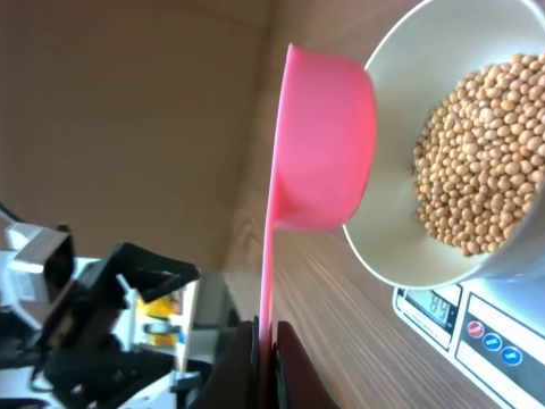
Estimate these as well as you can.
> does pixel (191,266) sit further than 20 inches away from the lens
no
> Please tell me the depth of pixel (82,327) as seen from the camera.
11.6 inches
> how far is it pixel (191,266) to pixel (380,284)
7.7 inches
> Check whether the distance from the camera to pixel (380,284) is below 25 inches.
yes
